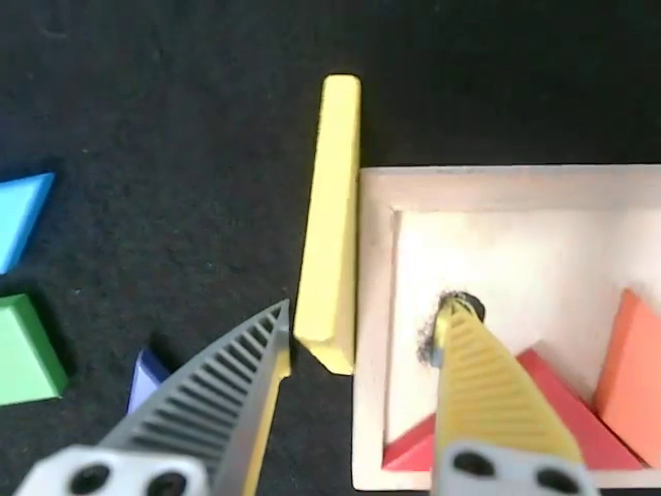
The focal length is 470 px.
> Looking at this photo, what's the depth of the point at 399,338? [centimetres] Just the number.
14.2
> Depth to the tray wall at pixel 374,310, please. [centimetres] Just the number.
13.7
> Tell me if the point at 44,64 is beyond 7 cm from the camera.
yes
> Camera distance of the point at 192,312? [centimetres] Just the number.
14.1
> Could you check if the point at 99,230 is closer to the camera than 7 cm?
no
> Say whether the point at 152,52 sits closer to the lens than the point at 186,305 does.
yes
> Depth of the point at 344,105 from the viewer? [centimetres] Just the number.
11.0
